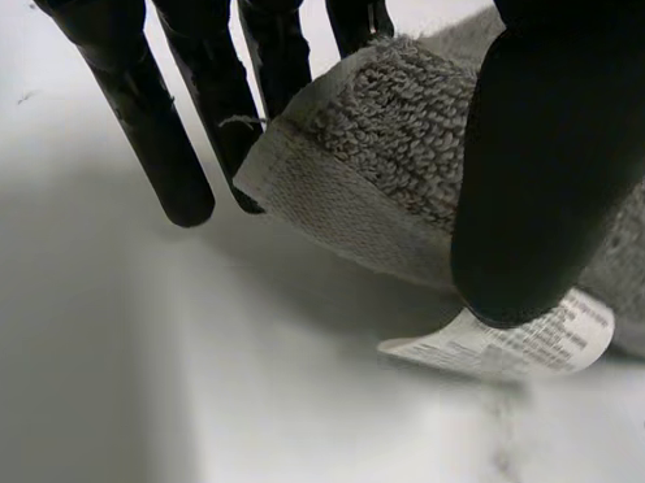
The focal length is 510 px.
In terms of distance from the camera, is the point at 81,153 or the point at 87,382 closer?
the point at 87,382

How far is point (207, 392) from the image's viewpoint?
0.393ft

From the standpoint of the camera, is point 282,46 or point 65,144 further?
point 65,144

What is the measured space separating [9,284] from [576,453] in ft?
0.50

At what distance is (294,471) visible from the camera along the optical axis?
0.11 meters

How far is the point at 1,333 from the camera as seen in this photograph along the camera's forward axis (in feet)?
0.39

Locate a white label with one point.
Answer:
(511, 342)

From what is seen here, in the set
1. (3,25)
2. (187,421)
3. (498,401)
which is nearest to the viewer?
(187,421)

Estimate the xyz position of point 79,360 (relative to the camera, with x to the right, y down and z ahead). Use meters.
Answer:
(-0.055, 0.027, 0.119)

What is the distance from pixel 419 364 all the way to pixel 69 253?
98mm

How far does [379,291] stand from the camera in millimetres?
154

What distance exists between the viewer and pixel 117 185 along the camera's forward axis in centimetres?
16.0

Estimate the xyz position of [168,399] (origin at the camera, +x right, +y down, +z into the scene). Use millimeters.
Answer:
(-35, 36, 117)

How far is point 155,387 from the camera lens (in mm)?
118

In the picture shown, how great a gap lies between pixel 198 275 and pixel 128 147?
0.203ft

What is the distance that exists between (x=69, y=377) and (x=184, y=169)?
5.5 centimetres

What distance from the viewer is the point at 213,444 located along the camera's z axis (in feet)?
0.37

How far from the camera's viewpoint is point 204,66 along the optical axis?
0.12 metres
